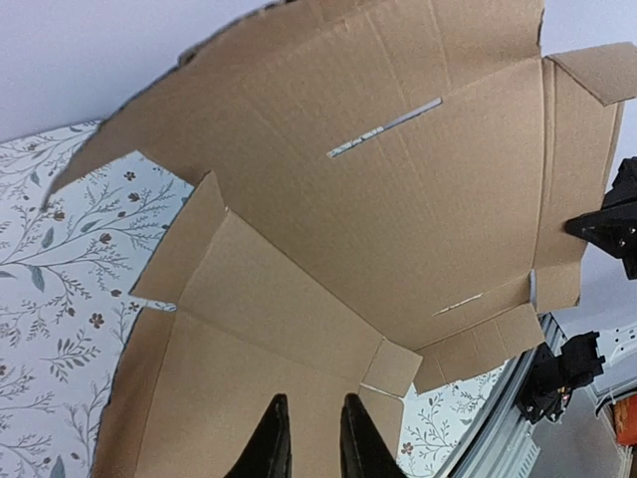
Q1. Which image half, left or right, should the arm drop a lid in so it is on the other side from the part of the flower-patterned table cover @ <74, 254>?
A1. Right.

Q2. Looking at this photo directly, which side of the picture is the flower-patterned table cover @ <74, 254> on, left or right?
A2. Left.

